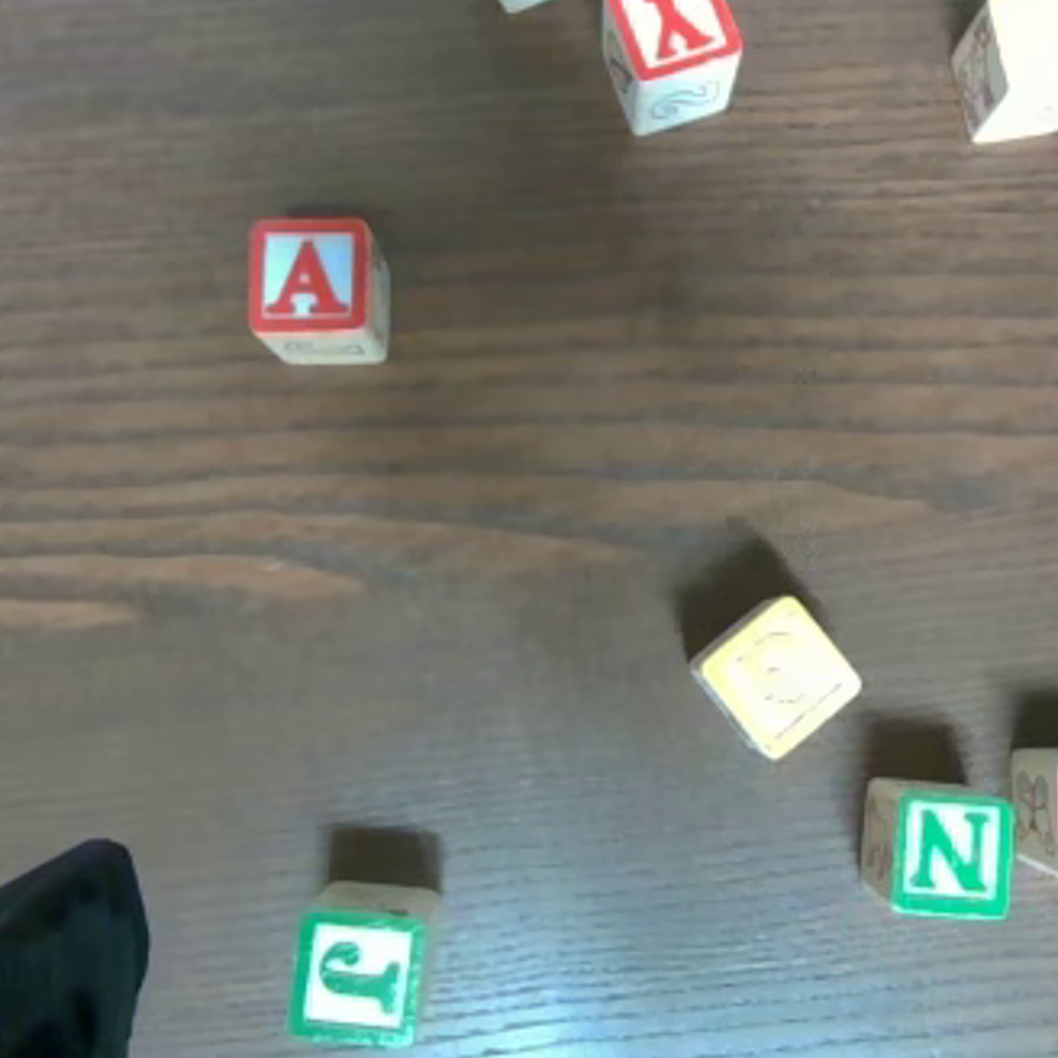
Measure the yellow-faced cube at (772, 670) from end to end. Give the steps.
Actual span ≈ 3.2 cm
Edge pixels: (737, 626), (818, 726)
Span in pixels = √((818 − 737)² + (726 − 626)²) = 129 px
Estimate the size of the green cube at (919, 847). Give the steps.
Actual span ≈ 3.7 cm
Edge pixels: (861, 844), (1009, 854)
Span in pixels = √((1009 − 861)² + (854 − 844)²) = 148 px
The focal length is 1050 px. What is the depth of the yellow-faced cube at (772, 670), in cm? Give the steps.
Depth = focal length × actual span / span in pixels = 1050 × 3.2 / 129 = 26.0 cm
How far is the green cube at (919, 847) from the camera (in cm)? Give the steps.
Depth = focal length × actual span / span in pixels = 1050 × 3.7 / 148 = 26.2 cm
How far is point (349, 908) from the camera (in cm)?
25.4
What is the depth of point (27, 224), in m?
0.296
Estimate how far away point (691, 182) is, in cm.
30.7
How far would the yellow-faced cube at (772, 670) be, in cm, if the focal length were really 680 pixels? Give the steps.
Depth = focal length × actual span / span in pixels = 680 × 3.2 / 129 = 16.9 cm
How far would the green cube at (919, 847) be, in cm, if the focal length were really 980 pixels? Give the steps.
Depth = focal length × actual span / span in pixels = 980 × 3.7 / 148 = 24.5 cm
